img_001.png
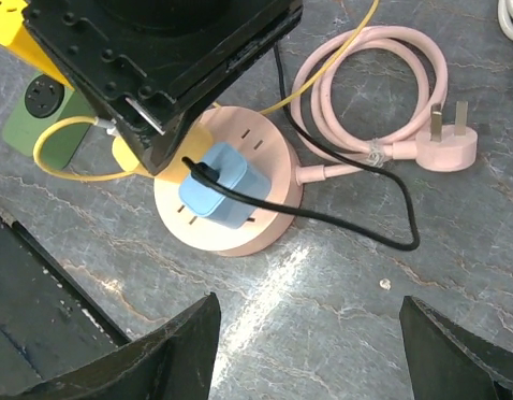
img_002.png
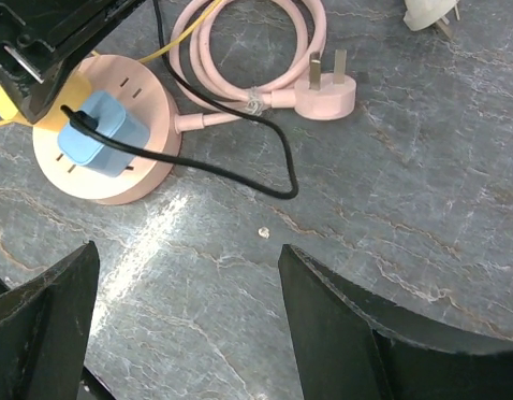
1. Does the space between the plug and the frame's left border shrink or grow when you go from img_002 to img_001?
Grow.
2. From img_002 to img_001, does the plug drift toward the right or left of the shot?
Right.
